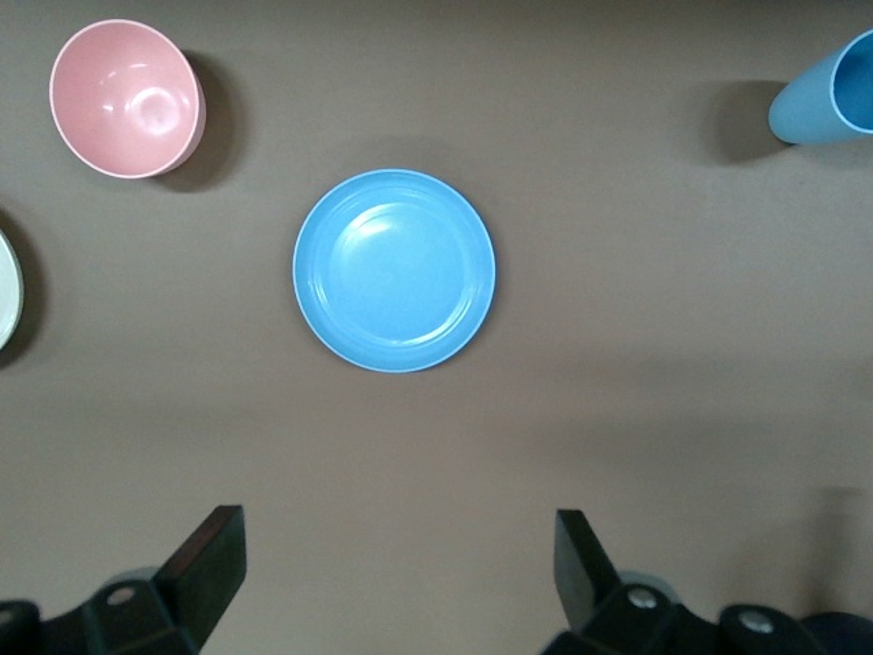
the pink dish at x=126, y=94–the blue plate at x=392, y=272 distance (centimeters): 30.5
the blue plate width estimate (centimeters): 19.9
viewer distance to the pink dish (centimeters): 50.2
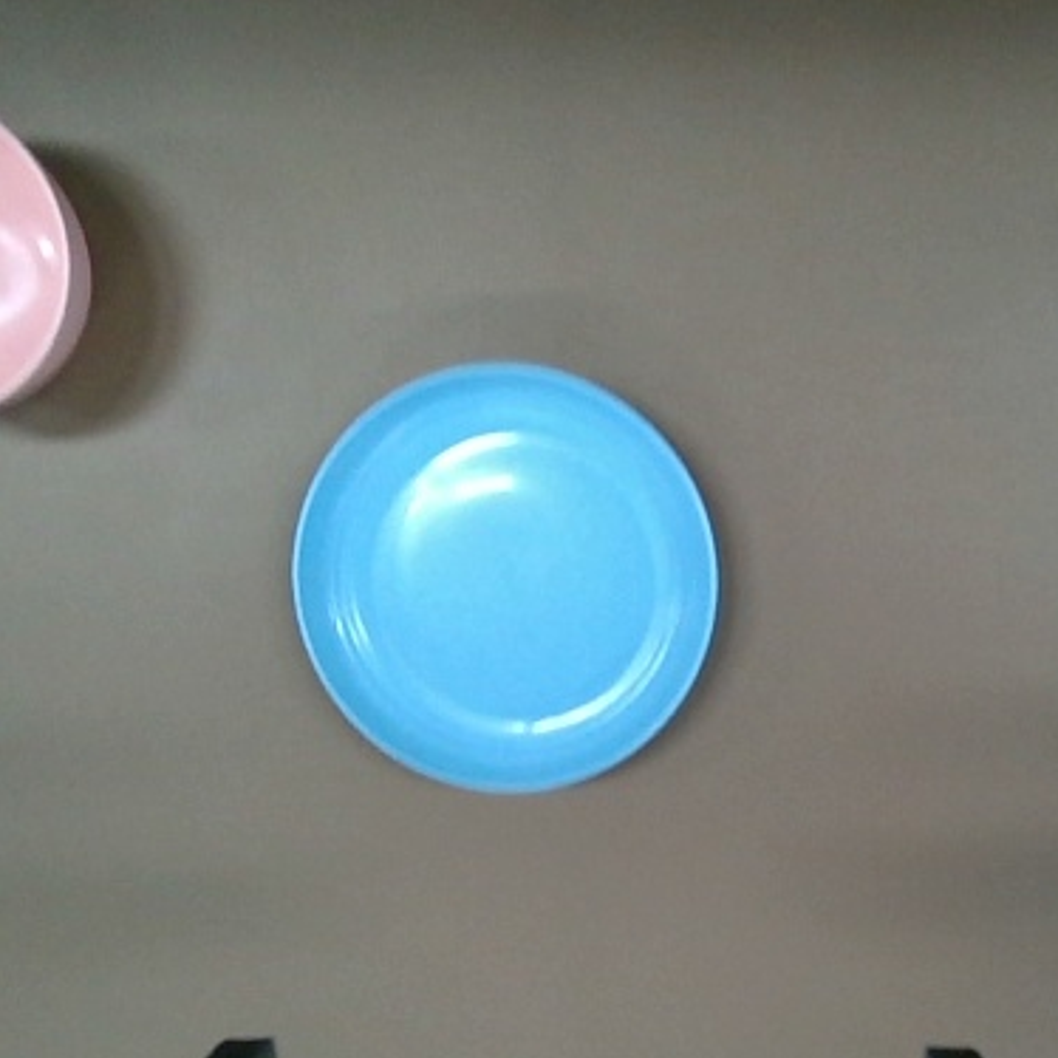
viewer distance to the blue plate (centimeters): 52.6
